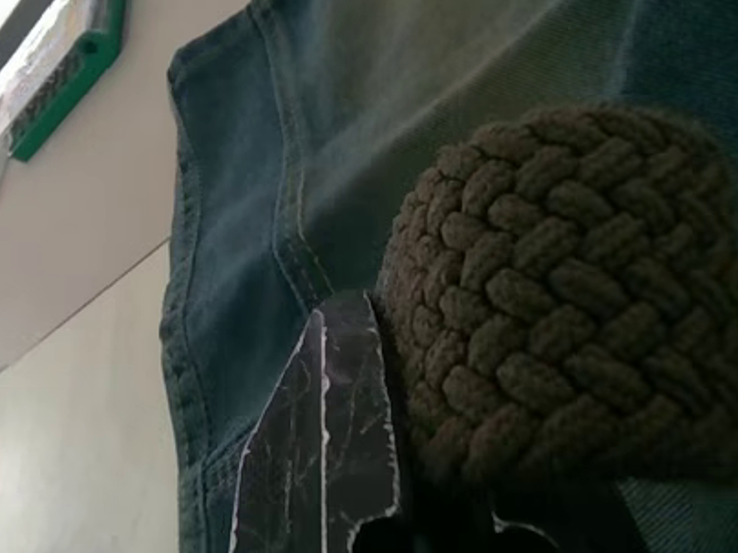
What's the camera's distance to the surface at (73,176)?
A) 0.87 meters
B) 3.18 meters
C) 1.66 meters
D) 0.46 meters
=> D) 0.46 meters
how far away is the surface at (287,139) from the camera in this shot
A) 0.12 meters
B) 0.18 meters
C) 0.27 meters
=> C) 0.27 meters
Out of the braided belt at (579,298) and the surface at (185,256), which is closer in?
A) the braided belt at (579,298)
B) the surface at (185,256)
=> A) the braided belt at (579,298)
